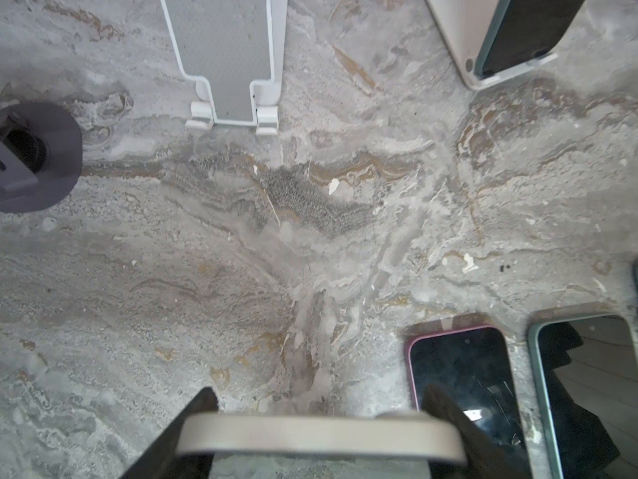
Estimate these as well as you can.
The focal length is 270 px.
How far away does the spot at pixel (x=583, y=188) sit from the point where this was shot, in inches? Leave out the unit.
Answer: 9
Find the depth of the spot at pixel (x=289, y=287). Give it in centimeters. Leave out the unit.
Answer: 20
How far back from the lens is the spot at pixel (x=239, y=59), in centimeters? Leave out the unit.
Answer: 18
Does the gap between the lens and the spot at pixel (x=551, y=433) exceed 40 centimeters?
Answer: no
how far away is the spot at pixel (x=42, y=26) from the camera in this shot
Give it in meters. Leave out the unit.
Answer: 0.23
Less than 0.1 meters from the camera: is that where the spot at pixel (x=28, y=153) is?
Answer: no
